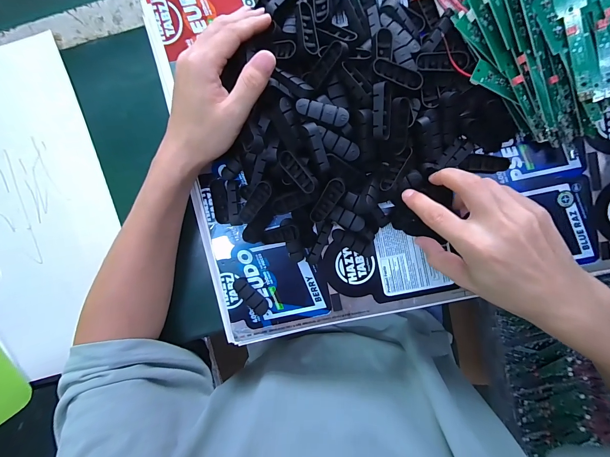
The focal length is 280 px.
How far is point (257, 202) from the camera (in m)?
0.281
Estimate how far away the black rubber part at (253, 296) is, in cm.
31.6
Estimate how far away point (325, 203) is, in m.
0.273
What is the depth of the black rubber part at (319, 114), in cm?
25.9
